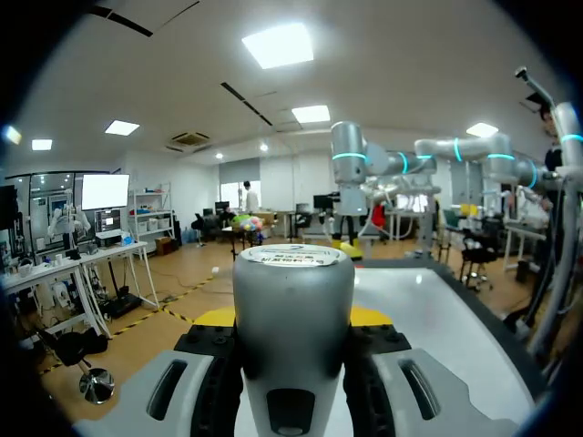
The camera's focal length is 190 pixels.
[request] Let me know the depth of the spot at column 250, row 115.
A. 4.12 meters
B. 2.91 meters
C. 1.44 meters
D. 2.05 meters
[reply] B
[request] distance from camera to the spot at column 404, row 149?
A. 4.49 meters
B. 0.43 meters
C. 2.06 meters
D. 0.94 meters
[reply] A
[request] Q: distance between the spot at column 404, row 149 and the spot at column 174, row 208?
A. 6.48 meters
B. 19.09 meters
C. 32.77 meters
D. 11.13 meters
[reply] A
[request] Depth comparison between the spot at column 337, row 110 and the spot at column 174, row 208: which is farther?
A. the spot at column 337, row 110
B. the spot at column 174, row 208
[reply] B
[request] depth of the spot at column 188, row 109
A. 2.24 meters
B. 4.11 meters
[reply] A
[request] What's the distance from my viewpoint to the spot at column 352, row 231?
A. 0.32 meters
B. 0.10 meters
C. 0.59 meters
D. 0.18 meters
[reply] C
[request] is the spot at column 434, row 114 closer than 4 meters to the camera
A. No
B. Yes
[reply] B
